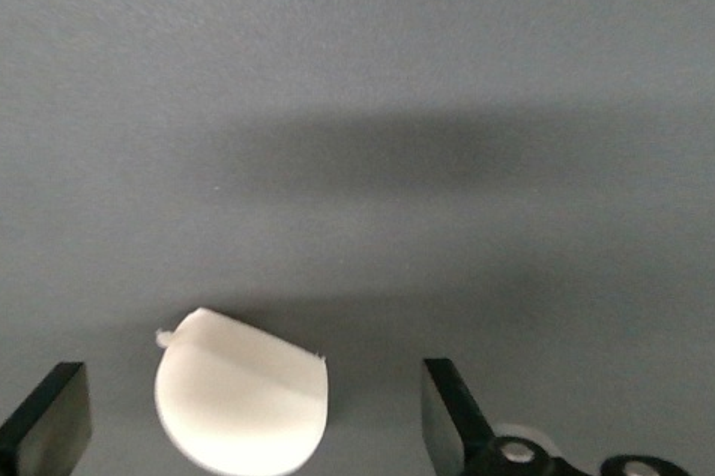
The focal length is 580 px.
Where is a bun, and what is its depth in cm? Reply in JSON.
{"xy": [247, 413], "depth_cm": 20.0}
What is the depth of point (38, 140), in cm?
21.5
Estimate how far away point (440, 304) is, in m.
0.223
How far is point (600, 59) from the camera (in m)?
0.204
